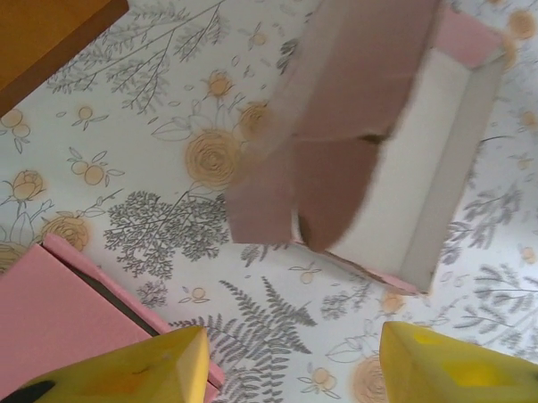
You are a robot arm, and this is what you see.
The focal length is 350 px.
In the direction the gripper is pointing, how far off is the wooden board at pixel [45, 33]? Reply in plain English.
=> Still 0.170 m.
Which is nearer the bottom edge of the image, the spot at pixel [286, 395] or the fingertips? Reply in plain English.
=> The spot at pixel [286, 395] is nearer the bottom of the image than the fingertips.
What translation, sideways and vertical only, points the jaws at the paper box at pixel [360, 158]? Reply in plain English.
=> 0.012 m right and 0.052 m up in the tool frame.
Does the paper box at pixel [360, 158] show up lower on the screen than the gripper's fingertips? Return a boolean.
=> False.
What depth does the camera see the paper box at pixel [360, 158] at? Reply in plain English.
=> The paper box at pixel [360, 158] sits about 0.067 m away.
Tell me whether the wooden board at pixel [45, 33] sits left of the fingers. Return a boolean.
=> true
